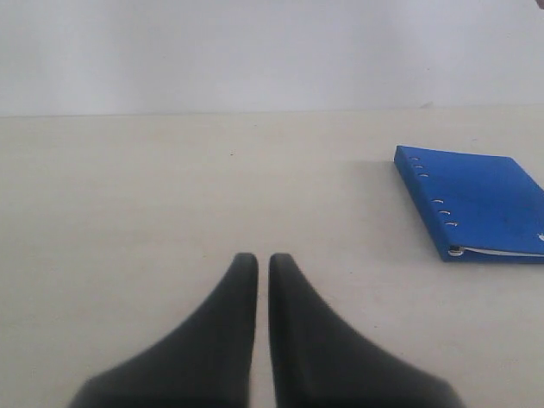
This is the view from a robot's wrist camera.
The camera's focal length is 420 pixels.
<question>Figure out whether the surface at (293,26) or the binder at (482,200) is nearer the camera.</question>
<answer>the binder at (482,200)</answer>
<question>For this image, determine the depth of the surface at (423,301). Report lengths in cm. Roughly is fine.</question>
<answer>about 36 cm</answer>
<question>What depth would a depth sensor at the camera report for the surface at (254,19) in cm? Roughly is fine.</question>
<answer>about 61 cm</answer>
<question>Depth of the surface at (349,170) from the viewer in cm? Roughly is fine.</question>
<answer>about 54 cm</answer>
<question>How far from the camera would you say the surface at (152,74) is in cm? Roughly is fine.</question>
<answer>about 64 cm</answer>
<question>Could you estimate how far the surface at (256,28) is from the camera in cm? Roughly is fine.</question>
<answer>about 62 cm</answer>
